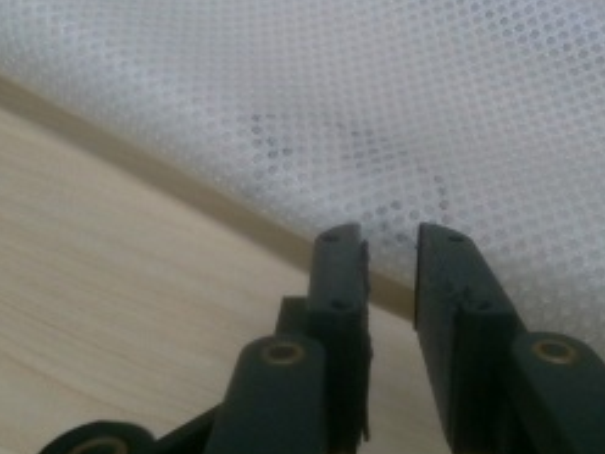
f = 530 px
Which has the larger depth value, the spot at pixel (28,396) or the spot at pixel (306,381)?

The spot at pixel (28,396).

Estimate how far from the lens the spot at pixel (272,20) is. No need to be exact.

17 cm.

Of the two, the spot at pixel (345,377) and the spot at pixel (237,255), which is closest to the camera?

The spot at pixel (345,377).

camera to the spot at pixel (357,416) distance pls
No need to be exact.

8 cm.

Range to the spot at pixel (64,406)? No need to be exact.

16 cm.

